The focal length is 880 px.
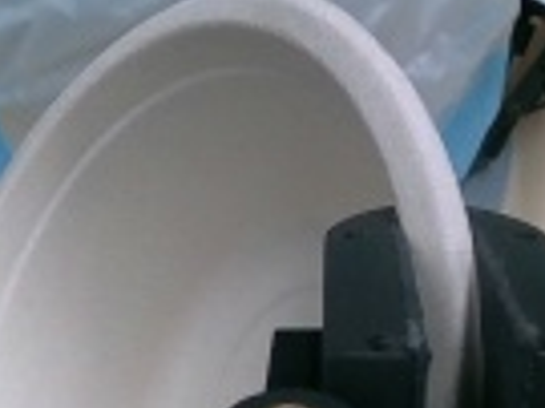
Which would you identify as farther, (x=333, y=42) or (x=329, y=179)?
(x=329, y=179)

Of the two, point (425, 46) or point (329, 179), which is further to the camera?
point (425, 46)

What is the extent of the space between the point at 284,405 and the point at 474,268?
0.103 ft

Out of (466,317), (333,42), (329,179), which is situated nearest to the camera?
(466,317)

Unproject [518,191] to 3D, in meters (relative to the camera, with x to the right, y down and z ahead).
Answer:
(0.131, -0.006, 0.457)

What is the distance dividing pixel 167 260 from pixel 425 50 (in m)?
0.135

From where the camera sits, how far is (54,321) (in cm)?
19.6

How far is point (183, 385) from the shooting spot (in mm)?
194

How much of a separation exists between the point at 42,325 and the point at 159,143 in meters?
0.047

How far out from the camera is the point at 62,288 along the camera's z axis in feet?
0.646

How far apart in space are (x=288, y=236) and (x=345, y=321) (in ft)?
0.343

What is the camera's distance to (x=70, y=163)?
0.192m

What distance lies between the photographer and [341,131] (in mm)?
165

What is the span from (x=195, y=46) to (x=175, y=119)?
0.018 meters

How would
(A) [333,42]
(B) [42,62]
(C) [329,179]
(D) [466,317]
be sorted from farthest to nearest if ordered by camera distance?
1. (B) [42,62]
2. (C) [329,179]
3. (A) [333,42]
4. (D) [466,317]

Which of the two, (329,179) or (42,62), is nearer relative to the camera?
(329,179)

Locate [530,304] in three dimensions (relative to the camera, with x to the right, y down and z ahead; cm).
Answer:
(2.5, 1.0, 8.1)

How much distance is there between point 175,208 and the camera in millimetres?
194

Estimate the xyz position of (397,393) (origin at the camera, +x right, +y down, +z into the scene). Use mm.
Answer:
(11, 17, 75)

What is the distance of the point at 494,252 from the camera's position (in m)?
0.093

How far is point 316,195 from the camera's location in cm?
17.8

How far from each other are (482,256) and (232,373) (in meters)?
0.106

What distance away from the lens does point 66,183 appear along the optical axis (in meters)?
0.194
